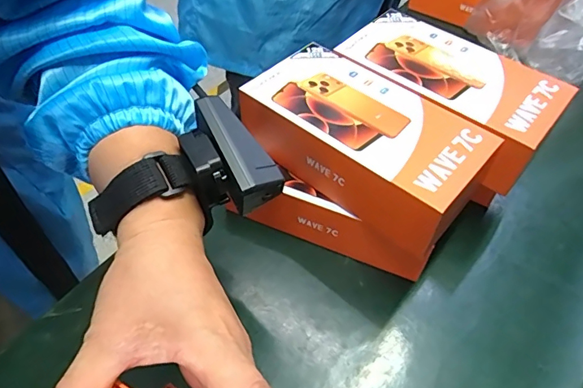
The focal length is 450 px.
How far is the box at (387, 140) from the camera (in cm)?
35.8
